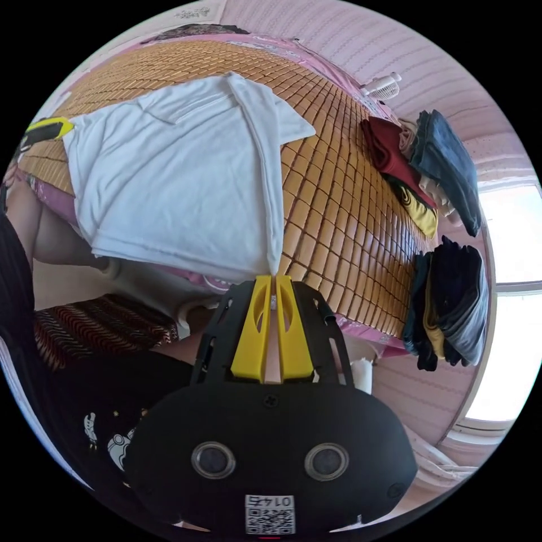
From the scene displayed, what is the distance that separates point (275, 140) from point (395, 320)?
43.2cm

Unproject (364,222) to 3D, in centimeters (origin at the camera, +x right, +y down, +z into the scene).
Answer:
(17.5, -10.4, 26.2)

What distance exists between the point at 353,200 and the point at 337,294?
0.584 feet

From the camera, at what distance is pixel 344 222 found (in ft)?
0.79

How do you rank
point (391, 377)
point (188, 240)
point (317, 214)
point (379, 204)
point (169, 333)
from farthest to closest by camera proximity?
point (391, 377)
point (169, 333)
point (379, 204)
point (317, 214)
point (188, 240)

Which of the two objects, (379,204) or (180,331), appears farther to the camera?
(180,331)

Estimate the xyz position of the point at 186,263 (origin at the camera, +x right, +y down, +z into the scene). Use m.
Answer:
(-0.091, -0.015, 0.153)

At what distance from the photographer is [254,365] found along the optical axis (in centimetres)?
6.1

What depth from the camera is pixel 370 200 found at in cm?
27.6

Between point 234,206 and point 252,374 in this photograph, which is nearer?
point 252,374

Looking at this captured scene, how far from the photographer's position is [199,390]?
0.05 meters

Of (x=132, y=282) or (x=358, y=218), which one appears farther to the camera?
(x=132, y=282)

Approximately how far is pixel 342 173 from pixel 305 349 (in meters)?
0.32

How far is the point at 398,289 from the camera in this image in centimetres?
31.3

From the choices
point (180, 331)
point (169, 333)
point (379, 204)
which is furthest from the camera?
point (180, 331)

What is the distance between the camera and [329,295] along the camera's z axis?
0.733 ft

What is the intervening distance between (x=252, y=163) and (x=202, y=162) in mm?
60

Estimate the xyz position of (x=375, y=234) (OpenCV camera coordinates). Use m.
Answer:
(0.210, -0.087, 0.276)

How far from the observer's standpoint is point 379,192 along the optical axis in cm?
29.6

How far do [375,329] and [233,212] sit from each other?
33.3 cm

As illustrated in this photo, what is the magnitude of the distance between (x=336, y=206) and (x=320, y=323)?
0.23 m

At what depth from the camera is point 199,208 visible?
15.2 cm

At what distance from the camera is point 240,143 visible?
163mm
